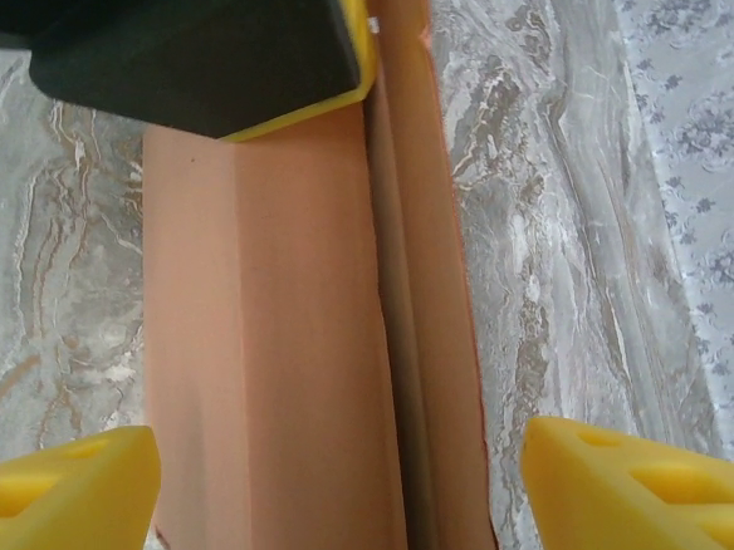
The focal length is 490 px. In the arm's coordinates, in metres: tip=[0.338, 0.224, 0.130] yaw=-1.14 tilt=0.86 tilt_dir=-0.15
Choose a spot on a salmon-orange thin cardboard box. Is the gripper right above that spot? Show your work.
Salmon-orange thin cardboard box: at (313, 376)
Where the gripper would land: (310, 438)
Error right in the image ~ 0.000 m
Error up in the image ~ 0.013 m
Image right, in the arm's axes = (cos(yaw), sin(yaw)) = (cos(-1.14), sin(-1.14)) = (0.418, -0.909)
Image up, in the arm's axes = (-sin(yaw), cos(yaw)) = (0.909, 0.418)
Move = error right * image right + error up * image up = 0.000 * (0.418, -0.909) + 0.013 * (0.909, 0.418) = (0.012, 0.005) m
New position = tip + move = (0.338, 0.224) + (0.012, 0.005) = (0.350, 0.229) m
Length of the move = sqrt(0.012**2 + 0.005**2) = 0.013 m
Lined up (within 0.02 m)? 0.013 < 0.02, so yes
